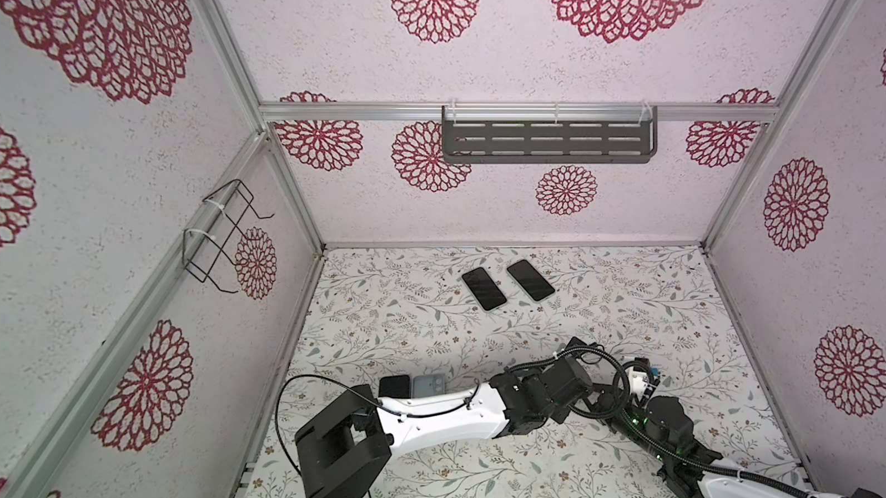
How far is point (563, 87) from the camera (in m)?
0.921
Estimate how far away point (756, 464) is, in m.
0.848
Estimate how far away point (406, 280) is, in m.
1.155
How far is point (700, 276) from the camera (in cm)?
116.8
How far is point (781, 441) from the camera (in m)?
0.881
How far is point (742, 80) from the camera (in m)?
0.915
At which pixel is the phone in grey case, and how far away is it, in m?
(488, 293), 1.119 m
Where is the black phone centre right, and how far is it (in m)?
(530, 278), 1.146 m
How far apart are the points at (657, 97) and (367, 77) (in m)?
0.648
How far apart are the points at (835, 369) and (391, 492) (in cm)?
92.3
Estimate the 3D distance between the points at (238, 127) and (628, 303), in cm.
101.8
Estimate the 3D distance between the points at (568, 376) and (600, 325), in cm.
48.4
